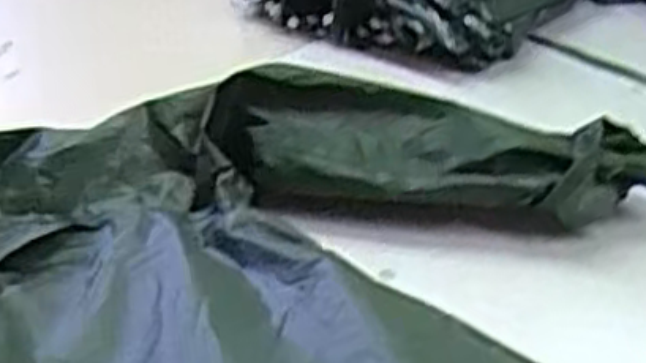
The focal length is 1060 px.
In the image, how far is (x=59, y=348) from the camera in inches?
30.39

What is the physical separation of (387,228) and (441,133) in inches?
3.73

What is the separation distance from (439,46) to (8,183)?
49.4 cm

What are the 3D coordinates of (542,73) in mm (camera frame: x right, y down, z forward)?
(244, -120, 1166)

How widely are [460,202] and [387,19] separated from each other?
0.35m

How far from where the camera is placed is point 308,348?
2.351ft

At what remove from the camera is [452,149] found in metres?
0.90

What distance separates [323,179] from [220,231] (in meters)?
0.10

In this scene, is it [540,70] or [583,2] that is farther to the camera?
[583,2]

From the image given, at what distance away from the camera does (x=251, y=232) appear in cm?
84.6

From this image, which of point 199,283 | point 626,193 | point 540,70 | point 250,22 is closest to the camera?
point 199,283

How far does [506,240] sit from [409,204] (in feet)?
0.28

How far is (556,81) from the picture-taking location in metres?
1.14

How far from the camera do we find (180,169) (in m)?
0.95

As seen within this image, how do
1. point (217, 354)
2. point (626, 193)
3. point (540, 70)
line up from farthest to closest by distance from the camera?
point (540, 70), point (626, 193), point (217, 354)

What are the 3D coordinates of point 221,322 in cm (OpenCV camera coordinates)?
(-7.0, 9.8, 75.7)

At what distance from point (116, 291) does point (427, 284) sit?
0.24 meters

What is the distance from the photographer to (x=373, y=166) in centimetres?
91.2

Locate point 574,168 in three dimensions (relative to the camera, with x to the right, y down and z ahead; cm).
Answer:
(20.5, -1.1, 85.9)

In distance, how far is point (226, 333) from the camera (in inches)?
29.30

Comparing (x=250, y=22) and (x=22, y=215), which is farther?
(x=250, y=22)

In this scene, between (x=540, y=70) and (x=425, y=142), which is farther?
(x=540, y=70)

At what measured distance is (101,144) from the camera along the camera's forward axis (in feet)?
3.15
